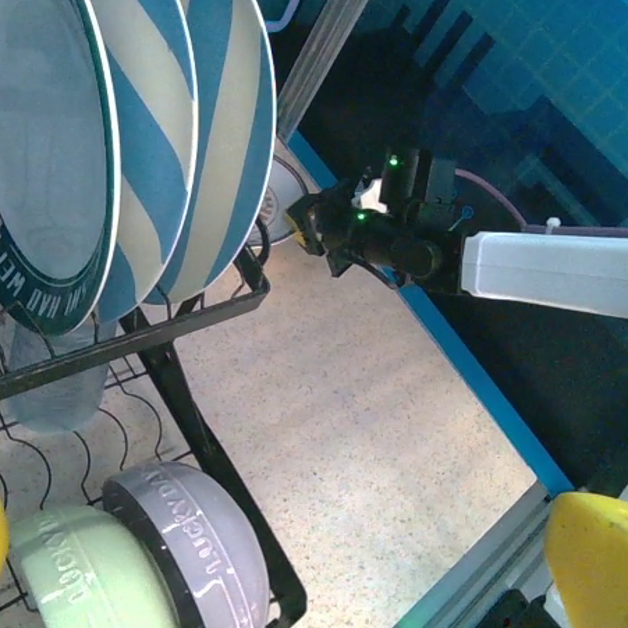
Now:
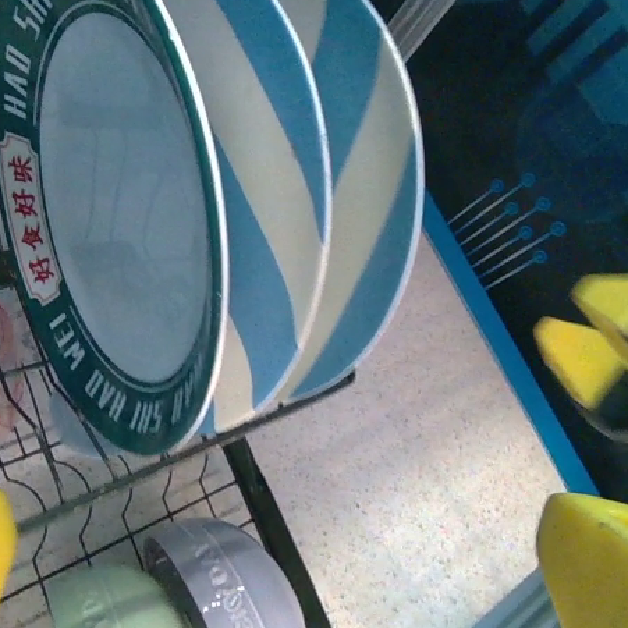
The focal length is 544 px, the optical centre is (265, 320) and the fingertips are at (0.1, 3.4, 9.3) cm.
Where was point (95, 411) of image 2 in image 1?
[37, 319]
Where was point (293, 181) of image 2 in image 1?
[163, 56]
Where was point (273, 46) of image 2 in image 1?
out of view
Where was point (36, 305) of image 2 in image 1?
out of view
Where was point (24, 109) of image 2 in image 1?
out of view
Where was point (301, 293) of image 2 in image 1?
[180, 139]
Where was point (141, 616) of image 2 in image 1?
[96, 529]
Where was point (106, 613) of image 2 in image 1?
[62, 527]
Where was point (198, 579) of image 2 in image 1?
[149, 497]
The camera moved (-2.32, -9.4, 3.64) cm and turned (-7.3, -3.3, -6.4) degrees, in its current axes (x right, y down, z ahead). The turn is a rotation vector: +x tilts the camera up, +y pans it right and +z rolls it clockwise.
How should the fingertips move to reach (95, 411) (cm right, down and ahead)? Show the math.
Match in image 1: (37, 319)
Lens distortion: small
Without the rotation = (37, 319) rotated by (7.3, 3.3, 6.4) degrees = (76, 227)
Disparity in y = 227 − 411 = -184 px
Pixels from centre = 227 − 320 = -93 px
Depth = (focal length × move down − pixels from centre × move ahead) ÷ disparity = (544 × (-9.4) − (-93) × 3.64) ÷ (-184) = (-5113.6 − (-338.52)) ÷ (-184) = -4775.08 ÷ (-184) = 26.0 cm
Right of the camera = (x − centre x) × depth ÷ focal length = (95 − 265) × 26.0 ÷ 544 = -8.1 cm
Down from the camera = (y − centre y) × depth ÷ focal length = (411 − 320) × 26.0 ÷ 544 = 4.3 cm
Offset = (right, down, depth) − fingertips = (-8.1, 4.3, 26.0) − (0.1, 3.4, 9.3) = (-8.2, 0.9, 16.7) cm
Between the fingers? no
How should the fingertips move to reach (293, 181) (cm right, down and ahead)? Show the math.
Match in image 1: (163, 56)
Lens distortion: small
Without the rotation = (163, 56) rotated by (7.3, 3.3, 6.4) degrees = (225, -42)
Disparity in y = -42 − 181 = -223 px
Pixels from centre = -42 − 320 = -362 px
Depth = (focal length × move down − pixels from centre × move ahead) ÷ disparity = (544 × (-9.4) − (-362) × 3.64) ÷ (-223) = (-5113.6 − (-1317.68)) ÷ (-223) = -3795.92 ÷ (-223) = 17.0 cm
Right of the camera = (x − centre x) × depth ÷ focal length = (293 − 265) × 17.0 ÷ 544 = 0.9 cm
Down from the camera = (y − centre y) × depth ÷ focal length = (181 − 320) × 17.0 ÷ 544 = -4.3 cm
Offset = (right, down, depth) − fingertips = (0.9, -4.3, 17.0) − (0.1, 3.4, 9.3) = (0.8, -7.7, 7.7) cm
Between the fingers? no
